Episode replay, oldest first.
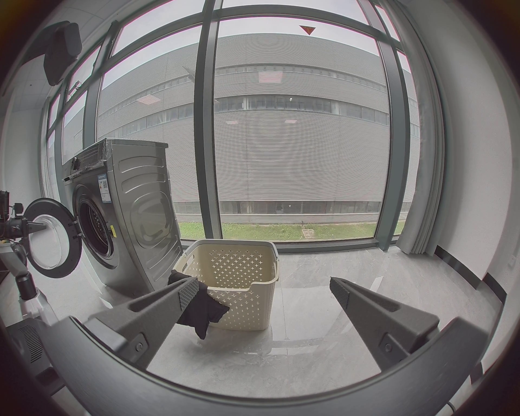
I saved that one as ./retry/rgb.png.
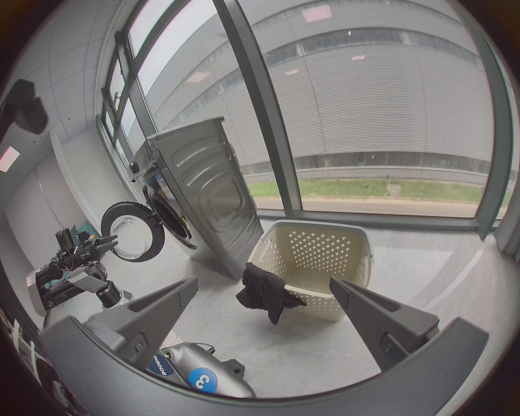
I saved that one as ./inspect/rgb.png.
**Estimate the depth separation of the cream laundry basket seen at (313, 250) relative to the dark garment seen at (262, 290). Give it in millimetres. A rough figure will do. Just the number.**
176

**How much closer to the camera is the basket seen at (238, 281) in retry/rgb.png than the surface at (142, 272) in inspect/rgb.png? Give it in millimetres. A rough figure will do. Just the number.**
395

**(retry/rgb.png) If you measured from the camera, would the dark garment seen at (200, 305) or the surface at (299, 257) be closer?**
dark garment seen at (200, 305)

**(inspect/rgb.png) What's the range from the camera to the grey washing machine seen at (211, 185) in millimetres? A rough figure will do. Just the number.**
600

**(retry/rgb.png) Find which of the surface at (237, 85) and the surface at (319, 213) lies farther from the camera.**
surface at (319, 213)

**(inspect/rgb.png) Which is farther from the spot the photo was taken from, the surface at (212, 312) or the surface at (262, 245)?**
surface at (212, 312)

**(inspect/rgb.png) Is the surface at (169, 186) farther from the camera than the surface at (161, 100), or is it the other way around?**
surface at (161, 100)

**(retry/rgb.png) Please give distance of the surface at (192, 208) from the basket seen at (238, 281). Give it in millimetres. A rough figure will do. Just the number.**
670

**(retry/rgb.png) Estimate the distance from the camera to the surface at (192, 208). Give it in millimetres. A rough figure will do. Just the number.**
1044

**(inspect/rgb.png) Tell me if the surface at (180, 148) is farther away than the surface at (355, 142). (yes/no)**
No

